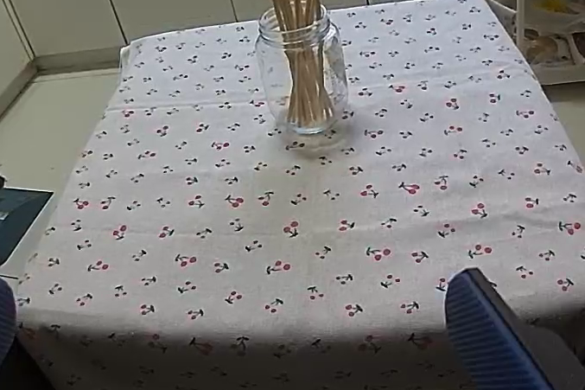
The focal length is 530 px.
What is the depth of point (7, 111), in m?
1.630
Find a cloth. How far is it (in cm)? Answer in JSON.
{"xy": [215, 252], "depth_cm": 43.8}
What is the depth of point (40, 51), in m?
1.730
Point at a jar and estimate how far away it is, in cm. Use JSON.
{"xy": [302, 65], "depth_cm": 49.1}
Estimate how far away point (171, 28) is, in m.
1.565
